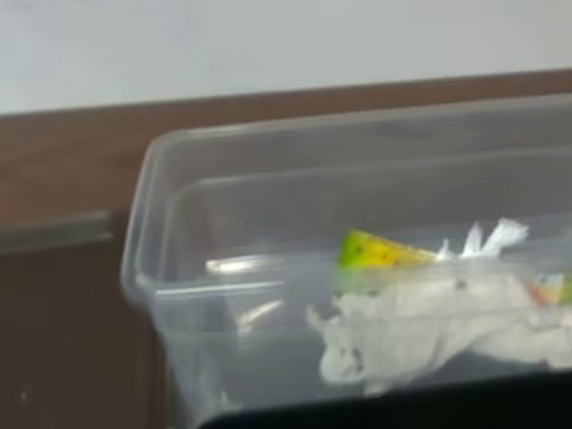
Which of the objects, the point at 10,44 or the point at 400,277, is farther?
the point at 10,44

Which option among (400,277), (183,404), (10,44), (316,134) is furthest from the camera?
(10,44)

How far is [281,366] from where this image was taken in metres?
0.299

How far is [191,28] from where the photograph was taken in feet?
1.924

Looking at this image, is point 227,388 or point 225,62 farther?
point 225,62

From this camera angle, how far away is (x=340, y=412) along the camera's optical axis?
11.56 inches

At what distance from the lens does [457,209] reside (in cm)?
41.5

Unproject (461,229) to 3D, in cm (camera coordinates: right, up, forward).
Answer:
(11.4, -0.9, 42.1)

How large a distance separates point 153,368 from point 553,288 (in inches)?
8.30

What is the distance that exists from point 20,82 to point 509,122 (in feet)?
1.506

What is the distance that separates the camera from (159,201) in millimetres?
332

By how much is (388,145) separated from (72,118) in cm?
35.4

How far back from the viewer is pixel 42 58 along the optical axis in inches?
23.59

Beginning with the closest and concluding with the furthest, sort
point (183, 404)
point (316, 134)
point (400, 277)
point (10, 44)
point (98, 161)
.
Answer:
point (400, 277)
point (183, 404)
point (316, 134)
point (98, 161)
point (10, 44)

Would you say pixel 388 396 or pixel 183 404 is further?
pixel 183 404

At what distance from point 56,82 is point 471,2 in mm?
398

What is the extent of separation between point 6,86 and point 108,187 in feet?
0.638

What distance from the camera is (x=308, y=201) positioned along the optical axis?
1.329ft

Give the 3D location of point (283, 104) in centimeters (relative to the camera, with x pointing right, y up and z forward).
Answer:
(-0.3, 10.4, 60.3)

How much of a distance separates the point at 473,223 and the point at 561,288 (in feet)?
0.394

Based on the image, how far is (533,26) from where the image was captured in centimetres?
59.5

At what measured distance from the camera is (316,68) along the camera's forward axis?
24.17 inches

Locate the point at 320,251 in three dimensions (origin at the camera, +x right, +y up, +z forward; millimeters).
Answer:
(22, -23, 419)
